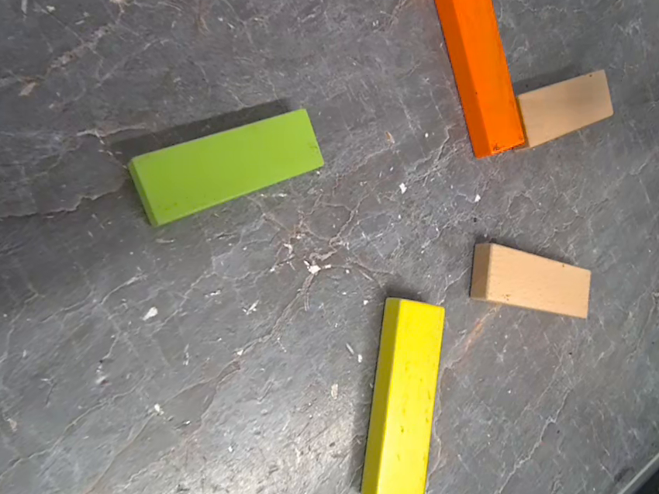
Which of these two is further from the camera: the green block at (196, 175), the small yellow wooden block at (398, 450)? the small yellow wooden block
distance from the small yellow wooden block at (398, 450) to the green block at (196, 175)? 14.6 cm
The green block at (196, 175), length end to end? 7.4 cm
